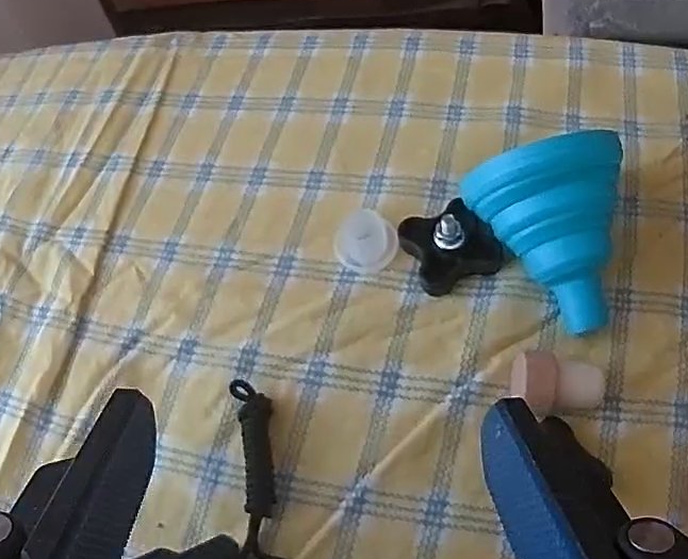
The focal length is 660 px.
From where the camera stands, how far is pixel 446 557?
21.4 centimetres

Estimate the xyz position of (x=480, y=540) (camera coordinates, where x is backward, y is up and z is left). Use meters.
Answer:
(-0.215, -0.092, -0.048)

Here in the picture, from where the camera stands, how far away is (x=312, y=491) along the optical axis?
0.23 metres

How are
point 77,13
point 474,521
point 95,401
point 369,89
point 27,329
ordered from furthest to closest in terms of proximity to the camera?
point 77,13
point 369,89
point 27,329
point 95,401
point 474,521

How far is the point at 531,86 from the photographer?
12.11 inches

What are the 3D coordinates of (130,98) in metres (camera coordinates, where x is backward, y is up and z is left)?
(-0.357, 0.104, 0.124)

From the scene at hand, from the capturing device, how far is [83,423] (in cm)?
26.0

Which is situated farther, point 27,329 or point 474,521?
point 27,329

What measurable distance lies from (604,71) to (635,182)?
7.0 cm

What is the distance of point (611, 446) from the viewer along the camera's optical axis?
0.727ft

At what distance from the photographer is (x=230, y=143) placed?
12.85 inches

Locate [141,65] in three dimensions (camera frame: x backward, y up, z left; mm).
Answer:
(-368, 128, 122)

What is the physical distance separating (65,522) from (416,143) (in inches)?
10.07

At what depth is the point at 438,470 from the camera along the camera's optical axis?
9.05 inches

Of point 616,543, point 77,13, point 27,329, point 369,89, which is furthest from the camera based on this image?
point 77,13

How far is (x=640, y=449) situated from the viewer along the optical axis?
0.22m

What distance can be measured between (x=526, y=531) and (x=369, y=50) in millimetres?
296

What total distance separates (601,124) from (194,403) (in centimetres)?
22.4

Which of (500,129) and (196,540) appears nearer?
(196,540)

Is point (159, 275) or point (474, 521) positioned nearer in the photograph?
point (474, 521)

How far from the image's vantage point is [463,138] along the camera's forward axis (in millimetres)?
300

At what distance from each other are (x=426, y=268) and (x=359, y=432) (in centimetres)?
7.0

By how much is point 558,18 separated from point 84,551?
21.61 inches
